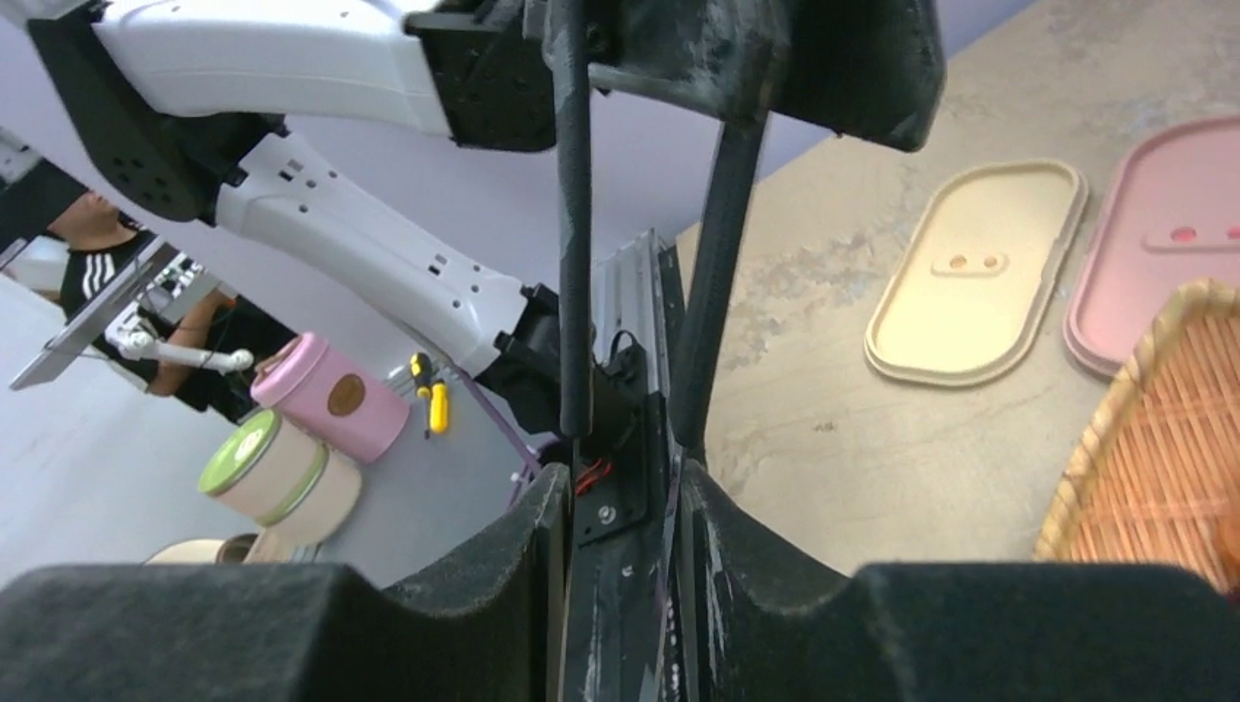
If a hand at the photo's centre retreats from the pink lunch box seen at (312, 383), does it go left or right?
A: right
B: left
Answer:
A
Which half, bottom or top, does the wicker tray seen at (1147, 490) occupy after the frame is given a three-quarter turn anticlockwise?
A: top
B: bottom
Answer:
B
